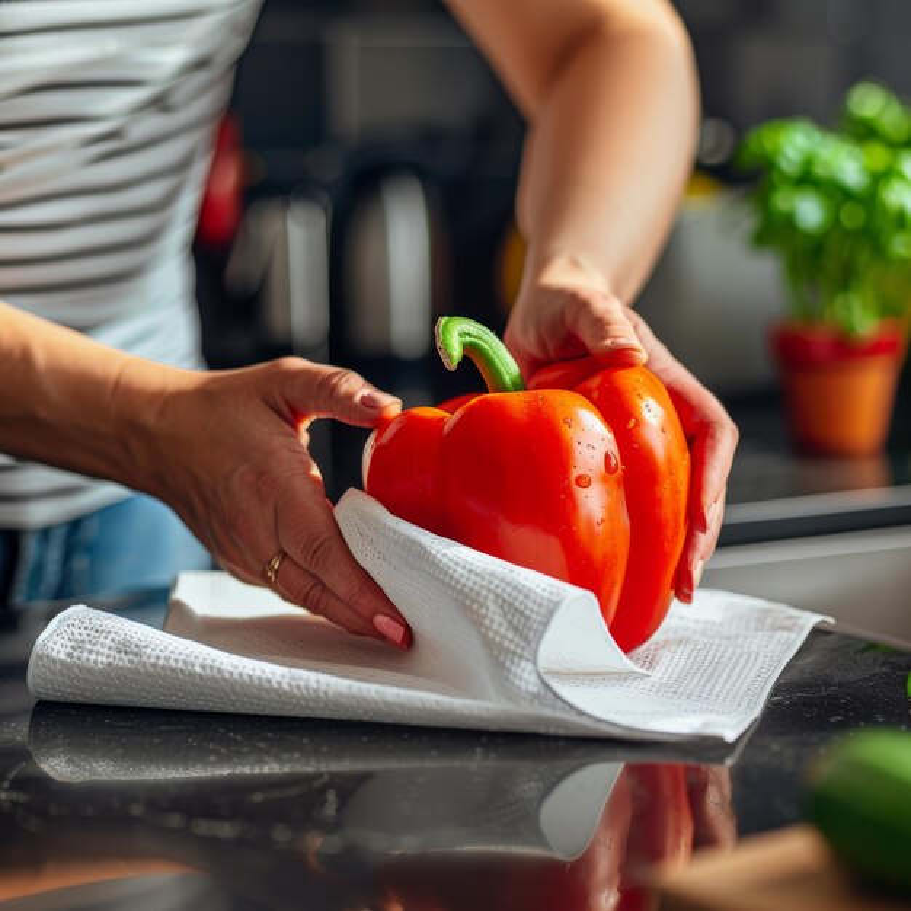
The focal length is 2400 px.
When the terracotta plant pot at (838, 386) and the red bell pepper at (547, 475) are compared by distance to the camera, the closer is the red bell pepper.
The terracotta plant pot at (838, 386) measures 89 mm across.
The scene depth at the white paper towel at (453, 654) is 796 mm.
